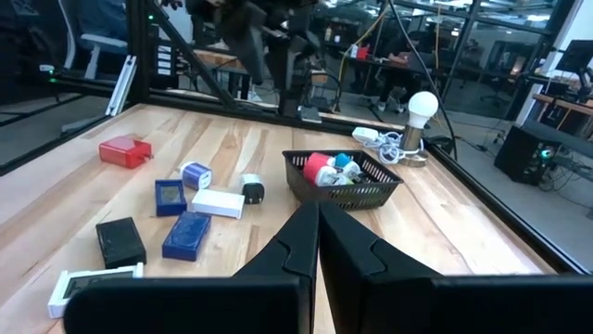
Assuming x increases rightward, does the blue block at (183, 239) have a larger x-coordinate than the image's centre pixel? no
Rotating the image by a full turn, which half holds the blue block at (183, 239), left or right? left
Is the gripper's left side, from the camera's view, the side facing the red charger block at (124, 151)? yes
